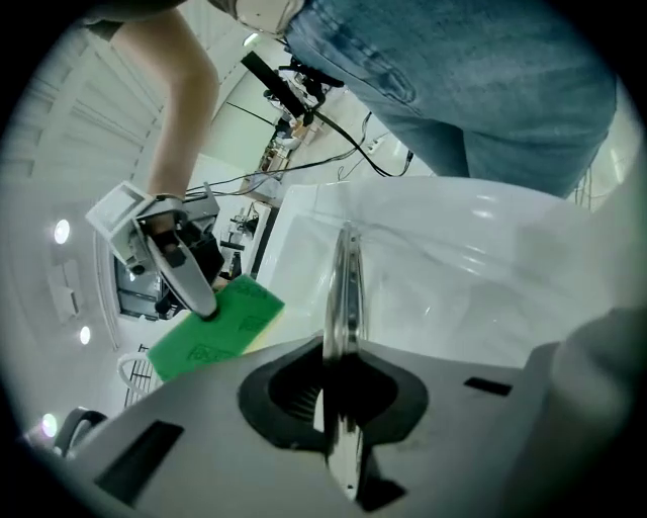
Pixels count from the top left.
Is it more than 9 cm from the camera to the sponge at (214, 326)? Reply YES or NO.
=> YES.
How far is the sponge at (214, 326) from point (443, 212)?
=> Straight line: 27.7 cm.
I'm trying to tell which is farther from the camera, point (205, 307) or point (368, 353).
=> The more distant is point (205, 307).
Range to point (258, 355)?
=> Approximately 7.1 cm.
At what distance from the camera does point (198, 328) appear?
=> 11.6 cm or so.
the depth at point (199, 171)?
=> Somewhere near 261.8 cm.
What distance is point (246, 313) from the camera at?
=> That's 14.3 cm.
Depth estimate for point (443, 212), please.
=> It's 15.0 cm away.
